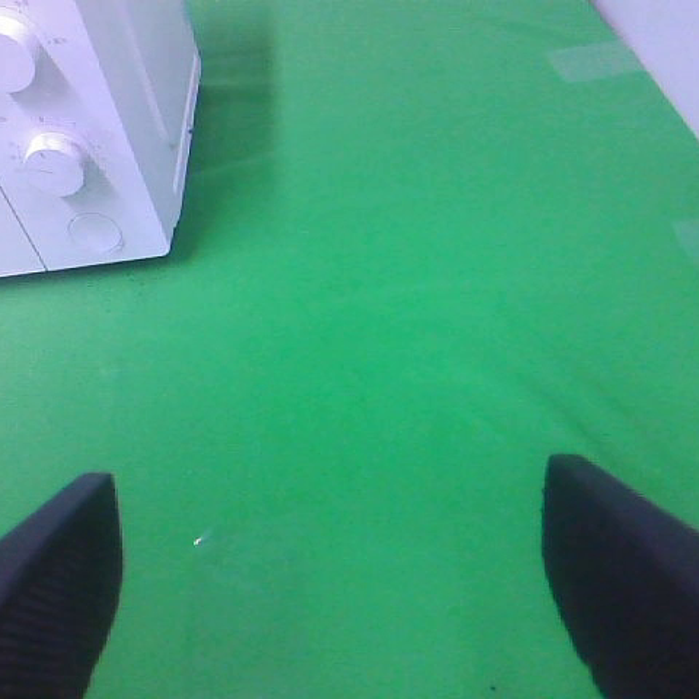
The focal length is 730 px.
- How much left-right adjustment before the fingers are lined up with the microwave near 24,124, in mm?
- 172 millimetres to the left.
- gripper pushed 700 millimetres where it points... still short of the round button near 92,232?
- No.
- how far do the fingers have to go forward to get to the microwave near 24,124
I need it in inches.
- 14.2 inches.
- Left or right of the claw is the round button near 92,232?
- Left.
